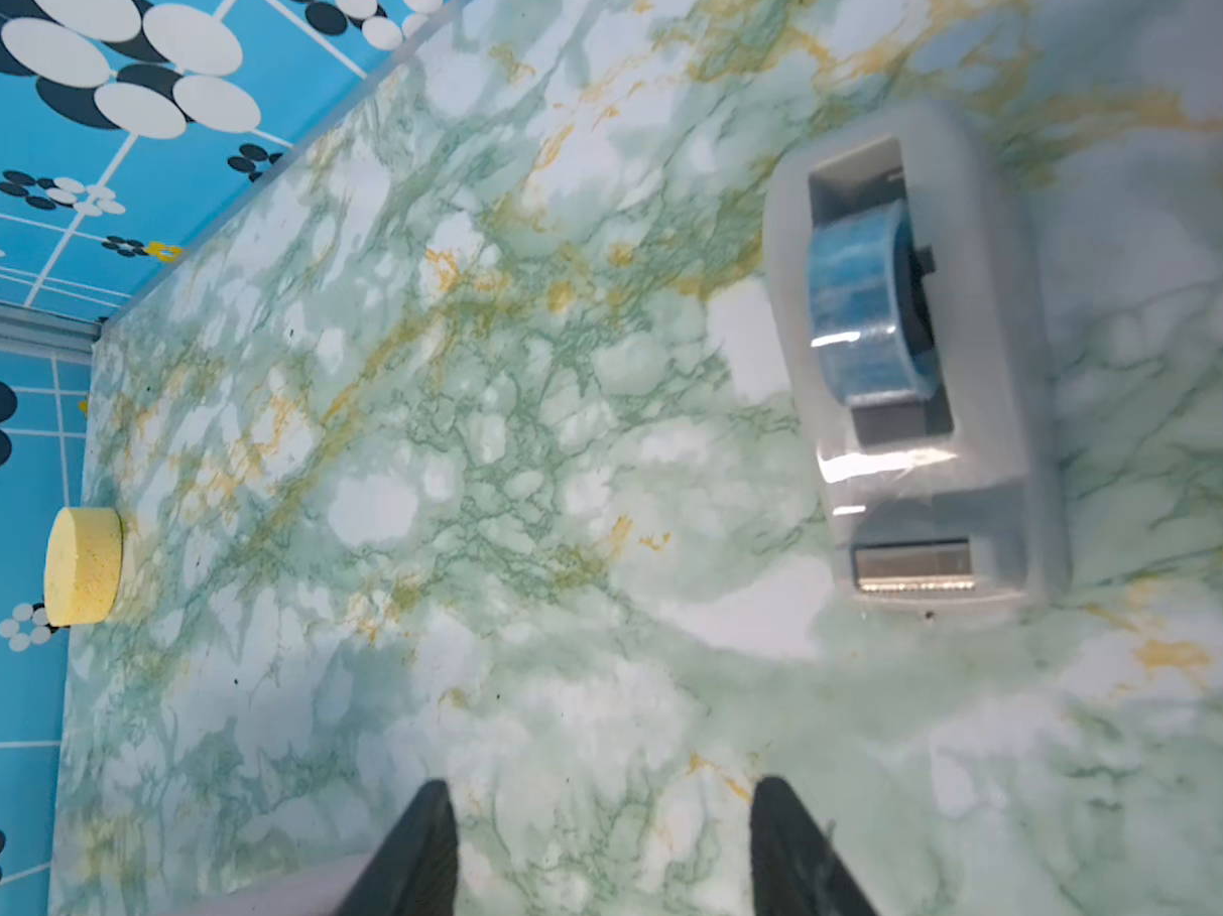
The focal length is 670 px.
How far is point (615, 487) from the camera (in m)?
0.261
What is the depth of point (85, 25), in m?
0.418
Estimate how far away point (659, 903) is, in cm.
22.9
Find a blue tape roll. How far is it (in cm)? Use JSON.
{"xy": [877, 360], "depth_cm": 14.9}
